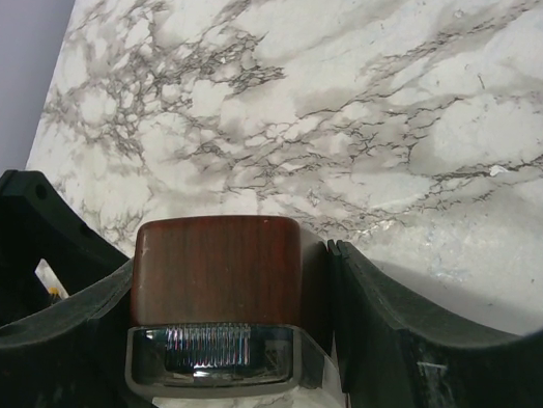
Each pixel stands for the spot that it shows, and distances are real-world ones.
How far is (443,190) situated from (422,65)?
8.8 centimetres

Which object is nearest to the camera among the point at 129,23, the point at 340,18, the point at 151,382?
the point at 151,382

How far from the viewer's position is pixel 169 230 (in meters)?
0.096

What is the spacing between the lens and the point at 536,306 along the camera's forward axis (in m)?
0.205

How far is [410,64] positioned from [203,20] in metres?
0.264

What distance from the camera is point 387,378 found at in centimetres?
7.5

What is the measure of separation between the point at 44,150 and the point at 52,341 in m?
0.697

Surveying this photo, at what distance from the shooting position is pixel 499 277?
0.217 metres

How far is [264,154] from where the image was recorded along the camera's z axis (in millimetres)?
345

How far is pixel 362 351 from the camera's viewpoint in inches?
3.70

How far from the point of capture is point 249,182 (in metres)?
0.351

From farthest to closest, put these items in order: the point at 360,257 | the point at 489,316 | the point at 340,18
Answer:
the point at 340,18
the point at 489,316
the point at 360,257

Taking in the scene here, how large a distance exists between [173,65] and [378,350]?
0.450m

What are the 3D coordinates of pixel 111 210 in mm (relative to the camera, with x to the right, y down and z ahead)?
(-192, 7, 487)

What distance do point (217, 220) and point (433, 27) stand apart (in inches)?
9.71

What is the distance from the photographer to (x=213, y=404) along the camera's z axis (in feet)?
0.319

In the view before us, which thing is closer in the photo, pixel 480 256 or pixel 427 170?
pixel 480 256

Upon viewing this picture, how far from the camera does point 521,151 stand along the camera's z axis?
0.223 metres

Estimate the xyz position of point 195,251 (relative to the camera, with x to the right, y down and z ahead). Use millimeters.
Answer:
(-17, 11, 92)

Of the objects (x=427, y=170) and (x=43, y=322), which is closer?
(x=43, y=322)

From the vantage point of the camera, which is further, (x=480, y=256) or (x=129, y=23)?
(x=129, y=23)

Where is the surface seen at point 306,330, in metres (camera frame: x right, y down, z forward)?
(0.008, 0.029, 0.094)

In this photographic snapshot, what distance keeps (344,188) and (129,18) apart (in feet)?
1.476
